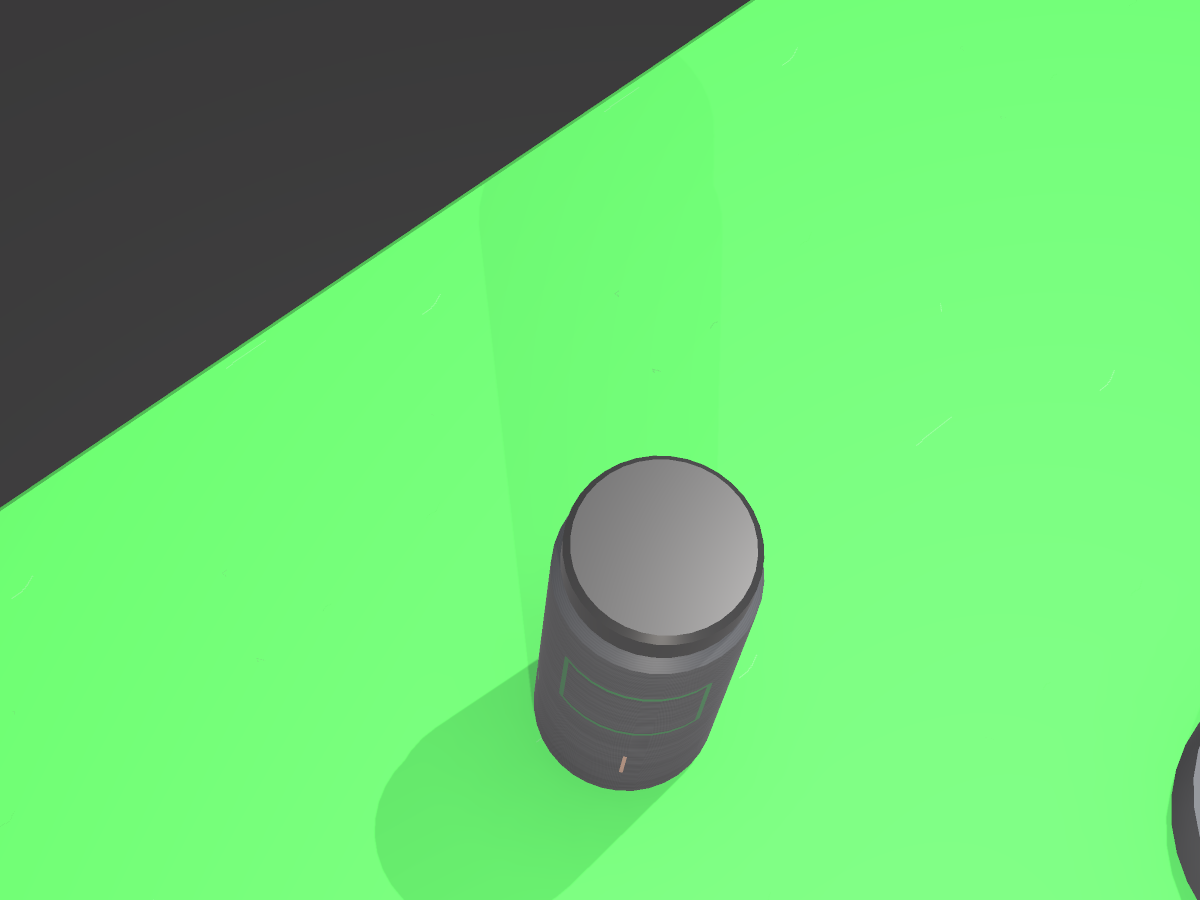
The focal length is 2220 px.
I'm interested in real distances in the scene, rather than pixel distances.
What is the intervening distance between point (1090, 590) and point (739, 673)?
0.418ft

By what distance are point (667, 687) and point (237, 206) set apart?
4.284 ft

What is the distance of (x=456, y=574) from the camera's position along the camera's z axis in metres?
0.76

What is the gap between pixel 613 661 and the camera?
0.61 m

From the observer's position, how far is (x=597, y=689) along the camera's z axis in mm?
635

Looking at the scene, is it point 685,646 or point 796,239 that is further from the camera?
point 796,239

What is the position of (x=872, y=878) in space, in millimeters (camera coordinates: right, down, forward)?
(89, 140, 722)

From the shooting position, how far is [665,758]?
2.275 feet

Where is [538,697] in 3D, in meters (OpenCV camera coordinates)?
(-0.020, 0.079, 0.708)

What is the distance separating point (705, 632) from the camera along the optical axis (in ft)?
1.95

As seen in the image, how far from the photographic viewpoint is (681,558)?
60.1cm

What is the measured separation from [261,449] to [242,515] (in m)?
0.03

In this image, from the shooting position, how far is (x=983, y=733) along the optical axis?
0.74m

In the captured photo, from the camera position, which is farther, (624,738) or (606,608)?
(624,738)

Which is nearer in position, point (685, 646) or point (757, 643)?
point (685, 646)

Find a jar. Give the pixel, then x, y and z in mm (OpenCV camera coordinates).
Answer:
(645,620), at (12, 46, 593)

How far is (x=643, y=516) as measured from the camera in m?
0.60

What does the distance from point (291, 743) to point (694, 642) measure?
0.19 m
